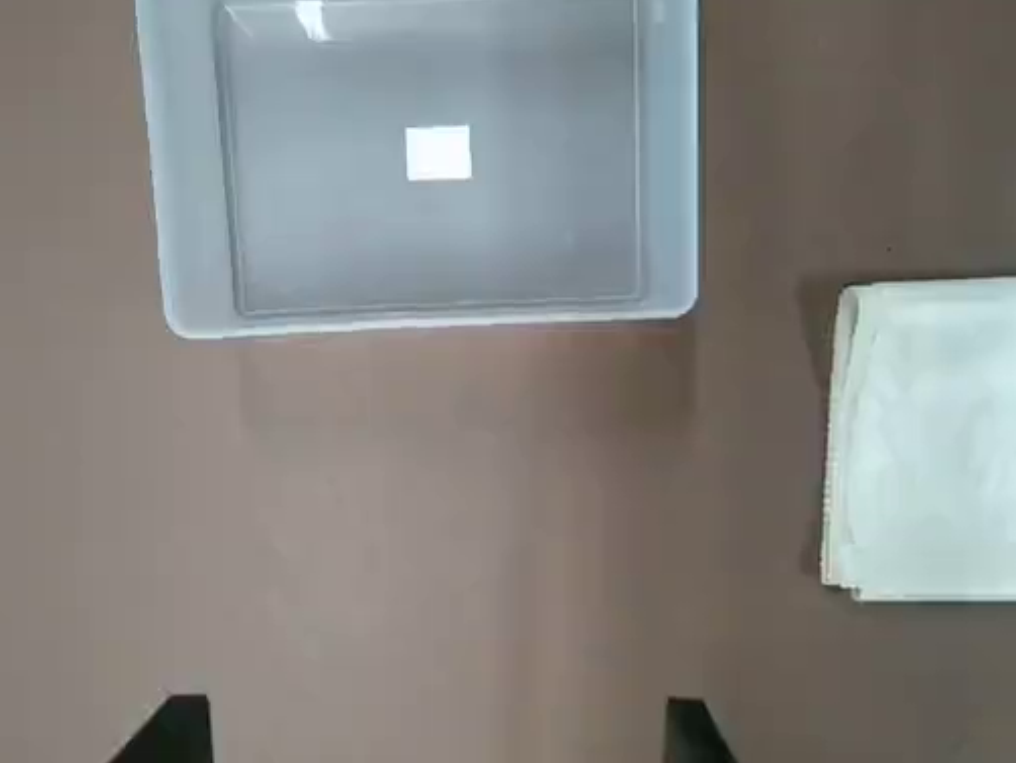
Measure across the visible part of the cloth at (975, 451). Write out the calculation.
True size ~ 23.6 cm
Edge pixels: (975, 280), (975, 598)
Apparent size = 598 - 280 = 318 px
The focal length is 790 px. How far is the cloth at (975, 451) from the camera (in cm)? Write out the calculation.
Distance = focal length * true size / apparent size = 790 * 23.6 / 318 = 58.6 cm
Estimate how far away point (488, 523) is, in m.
0.595
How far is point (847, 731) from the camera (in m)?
0.620
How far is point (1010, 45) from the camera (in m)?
0.540
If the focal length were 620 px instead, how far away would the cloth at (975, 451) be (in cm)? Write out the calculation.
Distance = focal length * true size / apparent size = 620 * 23.6 / 318 = 46.0 cm
